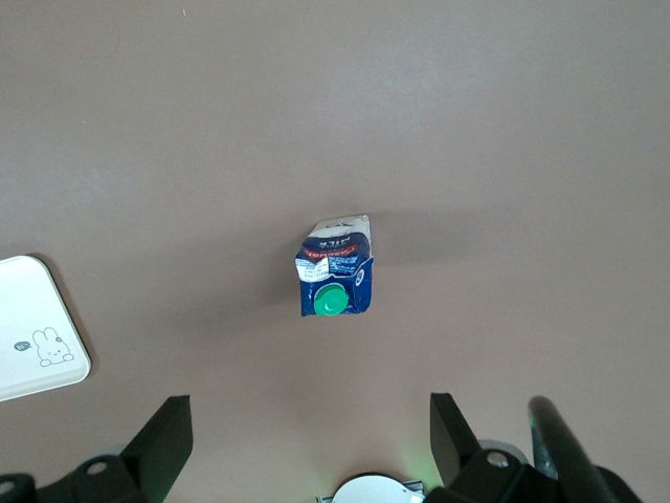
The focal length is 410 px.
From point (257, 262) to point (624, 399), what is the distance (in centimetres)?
61.0

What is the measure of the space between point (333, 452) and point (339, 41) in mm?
626

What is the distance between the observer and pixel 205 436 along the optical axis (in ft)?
2.22

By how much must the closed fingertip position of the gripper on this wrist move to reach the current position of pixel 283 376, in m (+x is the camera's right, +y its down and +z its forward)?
(-0.076, 0.136, 0.479)

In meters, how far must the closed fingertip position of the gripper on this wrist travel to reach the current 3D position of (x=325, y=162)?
0.43

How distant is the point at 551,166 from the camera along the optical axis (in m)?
0.54

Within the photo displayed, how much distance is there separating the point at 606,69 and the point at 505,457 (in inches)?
22.88

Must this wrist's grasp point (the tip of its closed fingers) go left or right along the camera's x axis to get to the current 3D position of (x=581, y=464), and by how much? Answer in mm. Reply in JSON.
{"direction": "right", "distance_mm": 73}

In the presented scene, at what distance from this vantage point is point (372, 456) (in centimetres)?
67.7

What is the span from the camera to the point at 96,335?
2.087 feet

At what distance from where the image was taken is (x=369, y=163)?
0.55 meters

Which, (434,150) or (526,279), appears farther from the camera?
(526,279)

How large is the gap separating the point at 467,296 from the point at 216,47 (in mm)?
485

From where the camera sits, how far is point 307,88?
53.0cm

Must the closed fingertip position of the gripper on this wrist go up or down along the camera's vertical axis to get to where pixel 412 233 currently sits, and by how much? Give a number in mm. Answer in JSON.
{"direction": "up", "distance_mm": 88}

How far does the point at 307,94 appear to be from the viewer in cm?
53.2

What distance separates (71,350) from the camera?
2.081ft

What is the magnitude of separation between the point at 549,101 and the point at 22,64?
697 millimetres

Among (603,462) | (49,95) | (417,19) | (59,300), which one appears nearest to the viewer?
(417,19)

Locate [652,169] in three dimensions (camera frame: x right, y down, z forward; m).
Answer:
(0.423, -0.113, 0.539)

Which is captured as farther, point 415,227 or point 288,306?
point 288,306

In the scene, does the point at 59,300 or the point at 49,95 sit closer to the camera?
the point at 49,95

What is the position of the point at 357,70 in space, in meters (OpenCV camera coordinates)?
(0.026, -0.236, 0.522)

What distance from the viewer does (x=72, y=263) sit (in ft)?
1.99

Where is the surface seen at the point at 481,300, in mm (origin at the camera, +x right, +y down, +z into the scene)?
(211, 69, 596)

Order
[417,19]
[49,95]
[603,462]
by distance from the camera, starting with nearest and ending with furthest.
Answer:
[417,19]
[49,95]
[603,462]

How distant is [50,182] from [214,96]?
0.894 ft
